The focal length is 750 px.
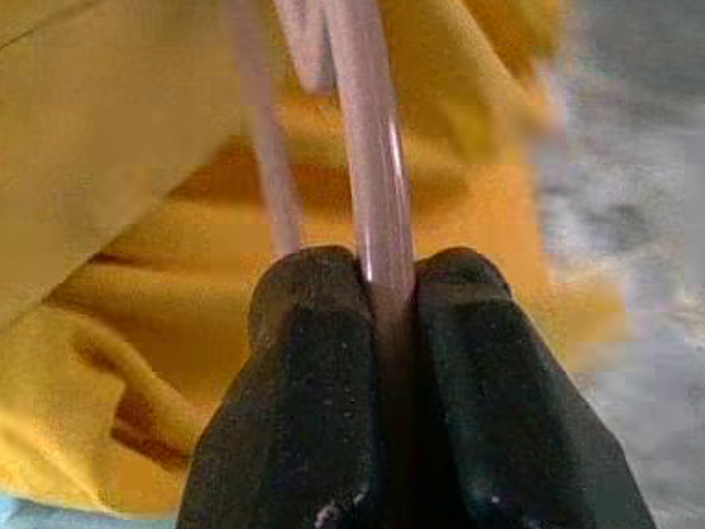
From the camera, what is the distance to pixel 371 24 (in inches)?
3.60

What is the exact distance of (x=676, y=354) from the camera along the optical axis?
69.1cm

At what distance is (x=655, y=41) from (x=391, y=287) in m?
0.827

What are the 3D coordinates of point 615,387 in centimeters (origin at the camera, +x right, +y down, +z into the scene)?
(24.5, 11.4, 70.9)

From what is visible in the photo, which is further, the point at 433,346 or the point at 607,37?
the point at 607,37

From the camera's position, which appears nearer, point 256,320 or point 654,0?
point 256,320

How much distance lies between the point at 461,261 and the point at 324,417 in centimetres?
2.9

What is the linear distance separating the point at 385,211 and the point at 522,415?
31 mm

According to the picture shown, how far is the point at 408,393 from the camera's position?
0.239ft

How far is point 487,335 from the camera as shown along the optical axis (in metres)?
0.070

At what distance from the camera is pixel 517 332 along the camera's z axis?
0.234 ft

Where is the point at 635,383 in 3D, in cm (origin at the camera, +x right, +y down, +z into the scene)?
(26.0, 11.0, 70.0)

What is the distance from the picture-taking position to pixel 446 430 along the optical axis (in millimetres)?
63

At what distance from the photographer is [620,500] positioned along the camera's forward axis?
6.2cm

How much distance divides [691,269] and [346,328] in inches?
28.11

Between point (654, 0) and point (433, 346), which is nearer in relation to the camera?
point (433, 346)

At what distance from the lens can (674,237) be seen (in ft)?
2.390
